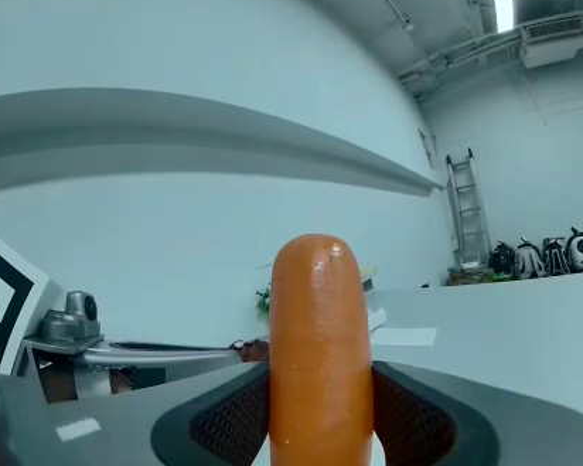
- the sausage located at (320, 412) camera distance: 71 mm
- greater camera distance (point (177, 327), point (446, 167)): Point (446, 167)
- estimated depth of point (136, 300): 478 mm
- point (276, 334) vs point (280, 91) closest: Point (276, 334)
